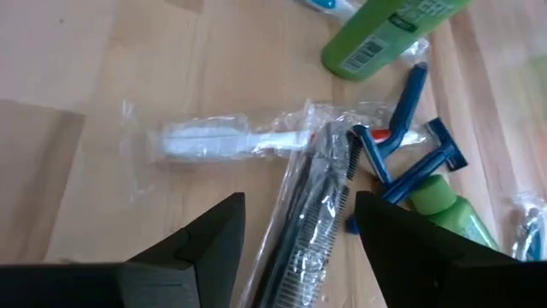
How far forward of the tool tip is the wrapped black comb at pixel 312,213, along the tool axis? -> 14 mm.
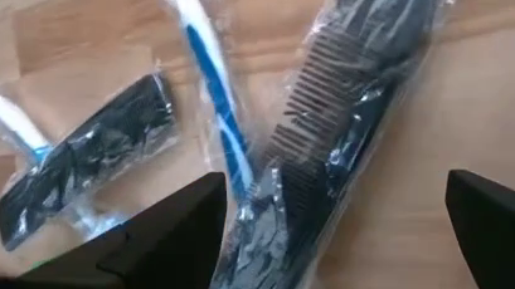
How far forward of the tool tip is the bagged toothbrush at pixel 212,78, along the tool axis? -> 56 mm.
